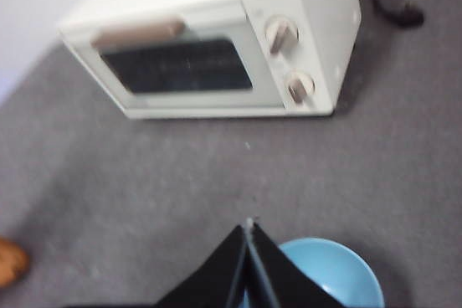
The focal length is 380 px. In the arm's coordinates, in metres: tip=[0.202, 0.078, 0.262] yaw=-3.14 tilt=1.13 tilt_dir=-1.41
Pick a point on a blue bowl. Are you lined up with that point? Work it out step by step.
Blue bowl: pixel (336, 274)
Spot straight below the gripper: below the image
Error right in the image ~ 0.013 m
Error up in the image ~ 0.089 m
Image right, in the arm's axes = (cos(yaw), sin(yaw)) = (cos(-3.14), sin(-3.14)) = (-1.000, -0.002)
Image up, in the arm's axes = (-sin(yaw), cos(yaw)) = (0.002, -1.000)
Move = error right * image right + error up * image up = 0.013 * (-1.000, -0.002) + 0.089 * (0.002, -1.000) = (-0.013, -0.089) m
Goal = tip + move = (0.202, 0.078) + (-0.013, -0.089) = (0.189, -0.011) m
Distance to move = sqrt((-0.013)**2 + (-0.089)**2) = 0.090 m
Lined up (within 0.02 m)? 0.090 >= 0.02, so no
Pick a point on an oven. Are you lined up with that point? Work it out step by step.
Oven: pixel (219, 35)
Spot straight below the gripper: below the image
Error right in the image ~ -0.069 m
Error up in the image ~ 0.330 m
Image right, in the arm's axes = (cos(yaw), sin(yaw)) = (cos(-3.14), sin(-3.14)) = (-1.000, -0.002)
Image up, in the arm's axes = (-sin(yaw), cos(yaw)) = (0.002, -1.000)
Move = error right * image right + error up * image up = -0.069 * (-1.000, -0.002) + 0.330 * (0.002, -1.000) = (0.070, -0.330) m
Goal = tip + move = (0.202, 0.078) + (0.070, -0.330) = (0.272, -0.252) m
Distance to move = sqrt(0.070**2 + (-0.330)**2) = 0.337 m
Lined up (within 0.02 m)? 0.337 >= 0.02, so no
